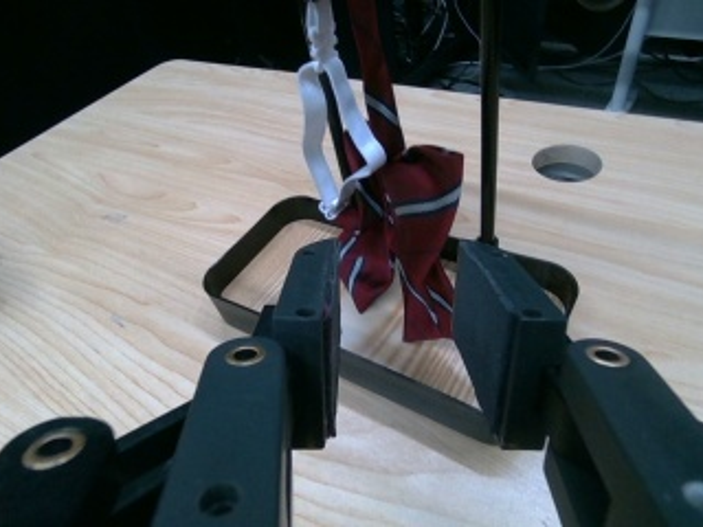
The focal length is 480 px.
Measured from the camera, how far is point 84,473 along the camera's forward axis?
2.08 inches

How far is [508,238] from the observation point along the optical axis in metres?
0.311

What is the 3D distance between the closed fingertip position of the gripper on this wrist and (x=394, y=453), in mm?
142

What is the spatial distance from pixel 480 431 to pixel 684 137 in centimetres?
29.4

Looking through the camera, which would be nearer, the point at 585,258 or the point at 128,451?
the point at 128,451

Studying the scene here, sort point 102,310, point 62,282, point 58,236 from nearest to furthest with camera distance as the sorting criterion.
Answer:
1. point 102,310
2. point 62,282
3. point 58,236

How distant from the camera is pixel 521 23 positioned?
1460 millimetres

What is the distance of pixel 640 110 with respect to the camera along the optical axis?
1458mm

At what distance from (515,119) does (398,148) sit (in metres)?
0.243

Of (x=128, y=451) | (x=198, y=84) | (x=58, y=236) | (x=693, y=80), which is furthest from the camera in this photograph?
(x=693, y=80)

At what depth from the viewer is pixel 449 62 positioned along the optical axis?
1818 mm

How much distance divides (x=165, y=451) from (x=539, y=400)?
0.058 meters

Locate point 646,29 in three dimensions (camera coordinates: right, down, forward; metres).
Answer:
(0.813, -0.644, 1.288)

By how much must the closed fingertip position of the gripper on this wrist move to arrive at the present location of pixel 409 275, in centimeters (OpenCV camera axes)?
(1.4, -0.1, 9.1)

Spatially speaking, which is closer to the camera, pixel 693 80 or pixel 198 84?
pixel 198 84

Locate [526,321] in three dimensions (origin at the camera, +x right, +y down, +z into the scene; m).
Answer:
(0.027, 0.009, 0.073)

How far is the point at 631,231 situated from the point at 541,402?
268mm

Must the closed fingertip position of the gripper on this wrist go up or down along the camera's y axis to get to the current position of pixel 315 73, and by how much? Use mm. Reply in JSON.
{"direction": "up", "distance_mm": 85}

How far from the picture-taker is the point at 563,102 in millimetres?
1560

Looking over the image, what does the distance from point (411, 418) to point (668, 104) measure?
1.658 metres

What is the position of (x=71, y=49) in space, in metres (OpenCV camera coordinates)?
(-0.683, -0.524, 1.169)

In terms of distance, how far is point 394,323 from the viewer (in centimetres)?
26.8

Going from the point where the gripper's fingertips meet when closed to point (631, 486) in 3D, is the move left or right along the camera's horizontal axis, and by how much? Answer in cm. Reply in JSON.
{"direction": "right", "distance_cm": 1.9}

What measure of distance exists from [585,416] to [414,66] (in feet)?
5.898

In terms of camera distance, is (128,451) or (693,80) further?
(693,80)

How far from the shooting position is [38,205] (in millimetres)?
444

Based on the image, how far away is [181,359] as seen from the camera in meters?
0.288
